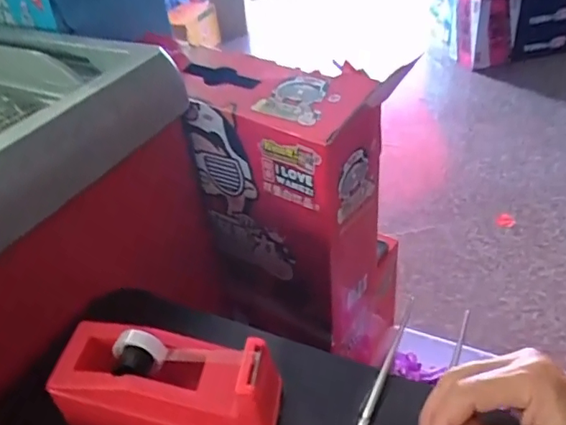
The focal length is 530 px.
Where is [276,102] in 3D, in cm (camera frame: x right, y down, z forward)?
(-0.7, -11.5, 55.7)

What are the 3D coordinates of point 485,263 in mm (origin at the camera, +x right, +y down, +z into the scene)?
(641, 160, 1693)

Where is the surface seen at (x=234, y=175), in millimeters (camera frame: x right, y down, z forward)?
(-55, -42, 604)

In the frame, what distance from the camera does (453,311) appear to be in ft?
4.941

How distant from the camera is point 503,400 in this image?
311mm

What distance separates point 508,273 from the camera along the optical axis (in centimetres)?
164.6

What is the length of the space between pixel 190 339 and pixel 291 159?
215 mm

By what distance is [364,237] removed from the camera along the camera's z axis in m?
0.625

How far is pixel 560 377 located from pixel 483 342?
4.008ft

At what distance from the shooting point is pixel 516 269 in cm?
165.5

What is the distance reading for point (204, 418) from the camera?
358 millimetres

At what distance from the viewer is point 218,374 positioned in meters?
0.357

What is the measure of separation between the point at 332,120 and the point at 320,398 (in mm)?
251

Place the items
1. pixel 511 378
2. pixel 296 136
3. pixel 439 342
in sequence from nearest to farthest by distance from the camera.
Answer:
pixel 511 378
pixel 296 136
pixel 439 342

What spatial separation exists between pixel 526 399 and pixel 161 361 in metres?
0.235

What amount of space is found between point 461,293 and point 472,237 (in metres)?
0.289

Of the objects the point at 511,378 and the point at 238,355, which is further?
the point at 238,355

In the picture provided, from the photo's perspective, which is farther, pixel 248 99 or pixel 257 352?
pixel 248 99

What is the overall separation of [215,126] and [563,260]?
1.479 metres

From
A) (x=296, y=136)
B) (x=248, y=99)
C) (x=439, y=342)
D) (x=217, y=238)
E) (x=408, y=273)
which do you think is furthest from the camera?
(x=408, y=273)

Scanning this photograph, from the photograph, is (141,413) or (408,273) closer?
(141,413)

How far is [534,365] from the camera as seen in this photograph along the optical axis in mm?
311

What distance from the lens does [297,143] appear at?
1.683 ft
